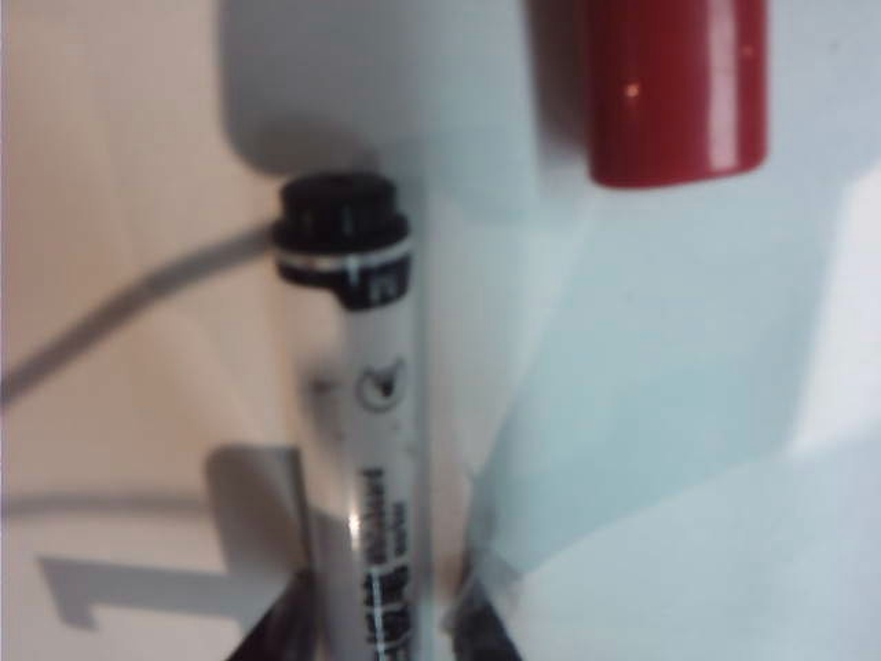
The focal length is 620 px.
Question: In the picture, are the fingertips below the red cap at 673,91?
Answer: Yes.

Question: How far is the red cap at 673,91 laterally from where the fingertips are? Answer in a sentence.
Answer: Centering the tool tip on the red cap at 673,91 calls for a sideways translation of 2.8 centimetres right.

